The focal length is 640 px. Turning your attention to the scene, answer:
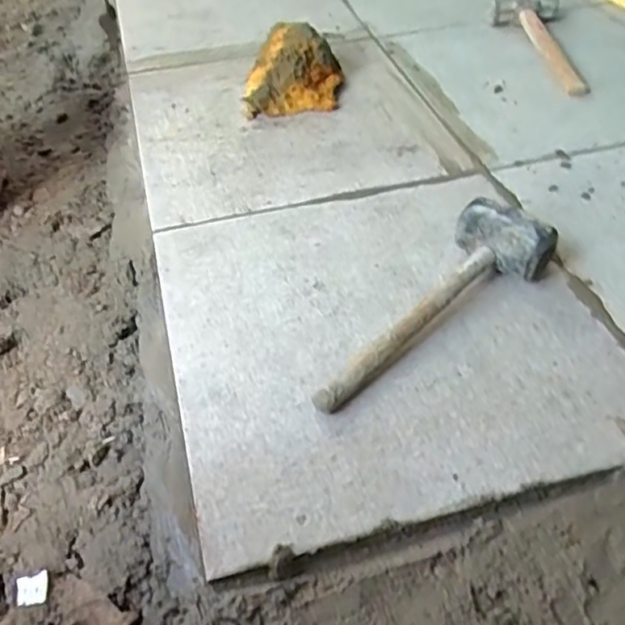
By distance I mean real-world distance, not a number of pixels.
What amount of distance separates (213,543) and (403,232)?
395mm

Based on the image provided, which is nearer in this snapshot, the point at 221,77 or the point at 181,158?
the point at 181,158

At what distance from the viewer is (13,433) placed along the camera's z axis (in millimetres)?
608

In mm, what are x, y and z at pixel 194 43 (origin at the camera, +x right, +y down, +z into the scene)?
(-244, -556, 1323)

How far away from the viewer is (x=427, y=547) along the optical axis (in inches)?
18.34

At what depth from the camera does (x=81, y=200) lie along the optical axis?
2.830 feet

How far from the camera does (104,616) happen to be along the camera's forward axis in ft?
1.60

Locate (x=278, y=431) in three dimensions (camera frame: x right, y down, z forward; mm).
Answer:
(-28, 98, 530)

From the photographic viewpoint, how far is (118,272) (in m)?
0.72

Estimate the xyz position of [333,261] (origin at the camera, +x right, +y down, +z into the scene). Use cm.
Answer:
(2.3, -5.4, 67.6)

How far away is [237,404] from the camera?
0.55 meters

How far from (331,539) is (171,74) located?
0.83 meters

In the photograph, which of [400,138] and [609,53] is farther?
[609,53]

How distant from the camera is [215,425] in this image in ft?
1.76

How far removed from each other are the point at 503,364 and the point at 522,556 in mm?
173

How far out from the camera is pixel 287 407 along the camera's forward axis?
0.55 m

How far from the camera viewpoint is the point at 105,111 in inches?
40.74

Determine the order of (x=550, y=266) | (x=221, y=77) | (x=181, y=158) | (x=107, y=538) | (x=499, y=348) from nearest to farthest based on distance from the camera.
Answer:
(x=107, y=538) < (x=499, y=348) < (x=550, y=266) < (x=181, y=158) < (x=221, y=77)

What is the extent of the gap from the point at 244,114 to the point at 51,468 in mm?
555

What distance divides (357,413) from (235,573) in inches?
6.41

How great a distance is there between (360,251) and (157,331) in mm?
226

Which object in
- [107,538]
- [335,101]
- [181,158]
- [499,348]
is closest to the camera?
[107,538]

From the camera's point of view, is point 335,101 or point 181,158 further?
point 335,101
